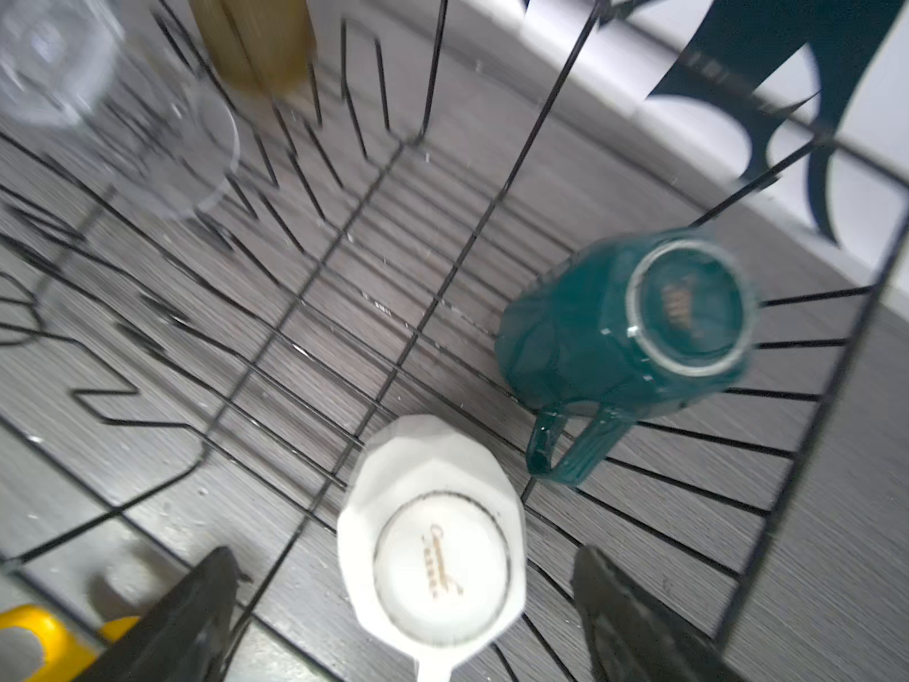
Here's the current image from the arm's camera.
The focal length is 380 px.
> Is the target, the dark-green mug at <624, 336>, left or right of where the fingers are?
Going by the photo, right.
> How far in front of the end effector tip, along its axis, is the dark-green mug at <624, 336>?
Looks like 0.064 meters.
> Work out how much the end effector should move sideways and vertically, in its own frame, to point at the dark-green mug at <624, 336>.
Move 0.081 meters right and 0.027 meters up.
